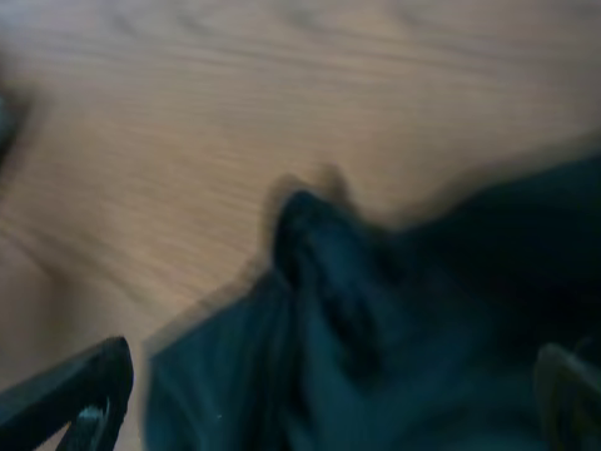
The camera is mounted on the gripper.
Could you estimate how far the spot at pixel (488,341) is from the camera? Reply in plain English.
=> Looking through the camera, the spot at pixel (488,341) is about 19.4 centimeters away.
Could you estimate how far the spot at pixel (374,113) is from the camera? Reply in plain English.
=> Looking through the camera, the spot at pixel (374,113) is about 26.2 centimeters away.
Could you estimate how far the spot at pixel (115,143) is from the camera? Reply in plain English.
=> Looking through the camera, the spot at pixel (115,143) is about 34.5 centimeters away.
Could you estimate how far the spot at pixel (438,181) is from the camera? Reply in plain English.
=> Looking through the camera, the spot at pixel (438,181) is about 23.1 centimeters away.
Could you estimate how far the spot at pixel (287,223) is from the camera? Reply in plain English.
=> Looking through the camera, the spot at pixel (287,223) is about 24.8 centimeters away.
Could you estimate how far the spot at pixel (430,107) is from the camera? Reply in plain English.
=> Looking through the camera, the spot at pixel (430,107) is about 24.8 centimeters away.
